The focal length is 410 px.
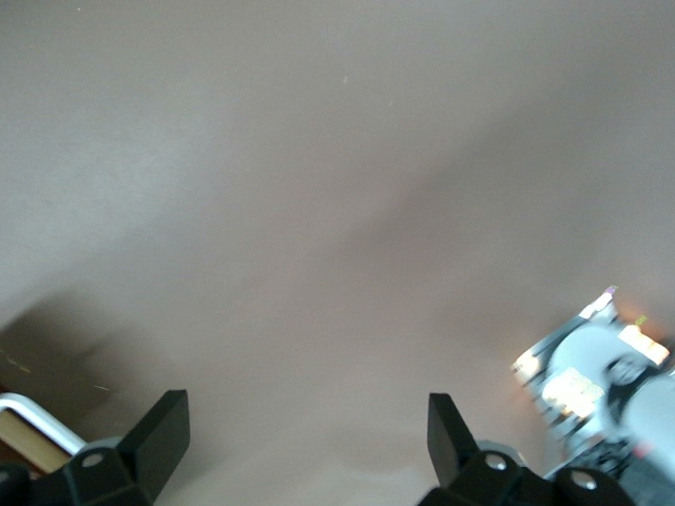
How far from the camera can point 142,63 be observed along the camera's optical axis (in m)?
0.489

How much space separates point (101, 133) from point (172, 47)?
0.137 metres

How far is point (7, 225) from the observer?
512 millimetres

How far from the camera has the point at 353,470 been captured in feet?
2.275

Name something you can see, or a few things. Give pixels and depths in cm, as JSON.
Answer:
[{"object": "handle", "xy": [32, 414], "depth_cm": 42.4}]

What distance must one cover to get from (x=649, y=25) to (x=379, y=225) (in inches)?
18.51

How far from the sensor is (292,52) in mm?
511

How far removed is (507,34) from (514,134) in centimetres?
13.2

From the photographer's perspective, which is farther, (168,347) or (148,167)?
(168,347)

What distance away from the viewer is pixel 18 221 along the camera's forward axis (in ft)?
1.681

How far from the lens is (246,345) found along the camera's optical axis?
60.3 centimetres

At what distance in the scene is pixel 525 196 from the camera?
60.9 centimetres

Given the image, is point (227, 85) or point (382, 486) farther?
point (382, 486)

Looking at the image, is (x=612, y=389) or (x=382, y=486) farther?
(x=382, y=486)

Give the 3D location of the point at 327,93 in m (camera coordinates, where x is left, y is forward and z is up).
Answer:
(0.016, 0.529, 0.210)

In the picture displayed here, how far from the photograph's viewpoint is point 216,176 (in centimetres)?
53.6

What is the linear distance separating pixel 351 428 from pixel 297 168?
42.7 centimetres

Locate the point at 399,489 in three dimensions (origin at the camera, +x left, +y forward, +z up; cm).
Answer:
(-10.5, 72.0, -41.8)
